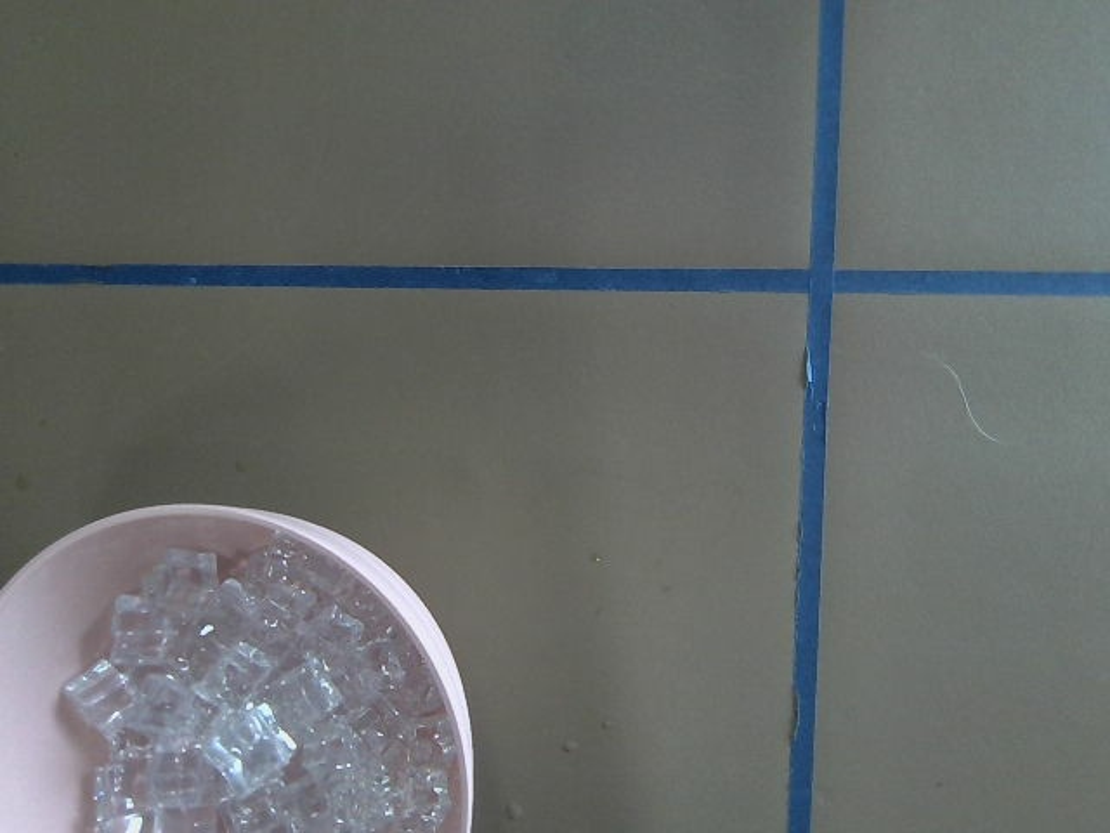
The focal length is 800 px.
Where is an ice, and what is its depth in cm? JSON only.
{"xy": [101, 695], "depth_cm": 34.5}
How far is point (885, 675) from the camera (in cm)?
35.8
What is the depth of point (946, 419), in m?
0.351
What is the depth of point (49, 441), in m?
0.394
